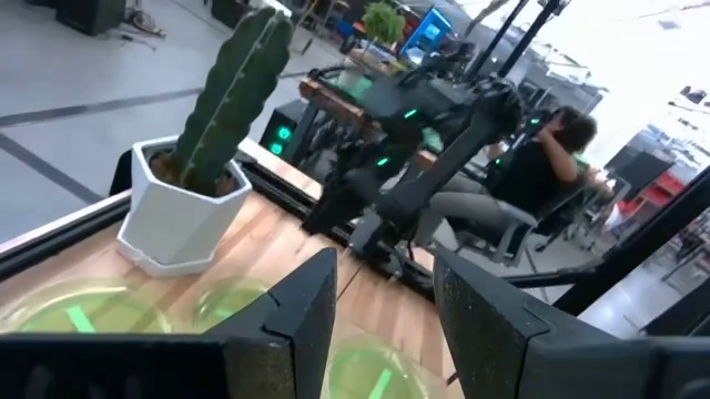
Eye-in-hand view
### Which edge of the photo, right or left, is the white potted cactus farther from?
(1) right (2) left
1

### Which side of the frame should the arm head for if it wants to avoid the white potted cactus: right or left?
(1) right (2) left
1

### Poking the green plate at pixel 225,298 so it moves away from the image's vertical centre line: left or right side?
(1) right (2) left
1

